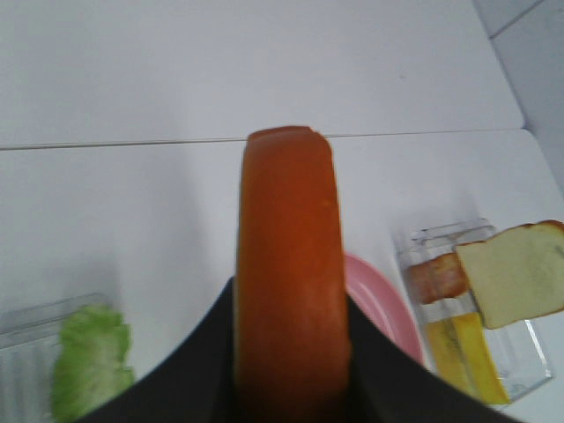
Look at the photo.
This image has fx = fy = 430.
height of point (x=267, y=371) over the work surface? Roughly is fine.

0.33 m

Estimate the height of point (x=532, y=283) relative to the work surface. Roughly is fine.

0.08 m

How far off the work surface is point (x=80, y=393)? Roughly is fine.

0.02 m

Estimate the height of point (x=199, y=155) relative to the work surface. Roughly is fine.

0.00 m

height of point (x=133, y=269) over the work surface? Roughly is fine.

0.00 m

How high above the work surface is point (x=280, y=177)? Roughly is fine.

0.33 m

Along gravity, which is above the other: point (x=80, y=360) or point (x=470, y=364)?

Point (x=470, y=364)

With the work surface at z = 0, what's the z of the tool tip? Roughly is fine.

0.28 m

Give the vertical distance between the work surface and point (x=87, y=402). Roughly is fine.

0.02 m

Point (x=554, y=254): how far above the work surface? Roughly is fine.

0.11 m

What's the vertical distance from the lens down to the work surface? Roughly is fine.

0.39 m

